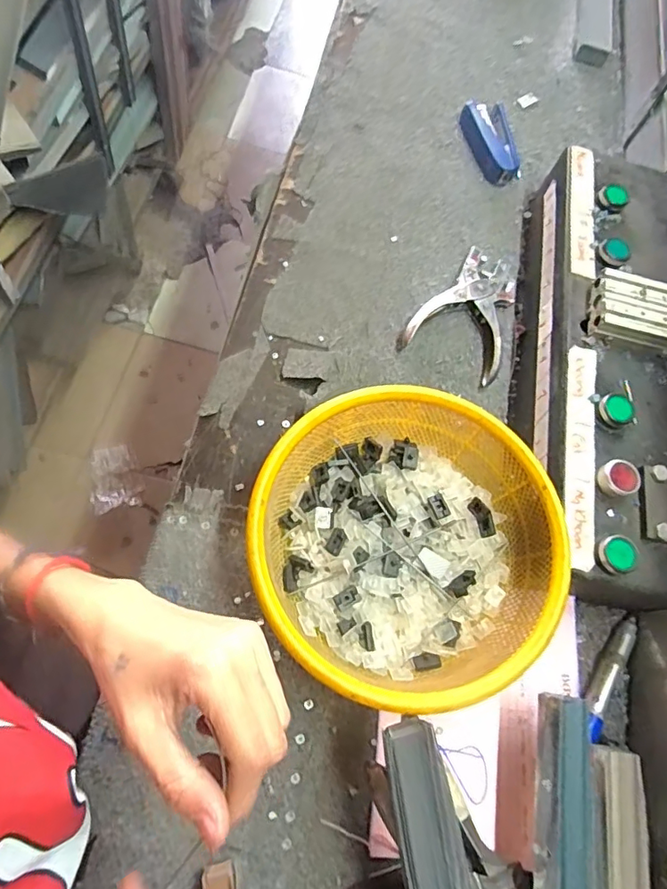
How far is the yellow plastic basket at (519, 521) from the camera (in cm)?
41.3
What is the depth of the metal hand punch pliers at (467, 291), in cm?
53.9
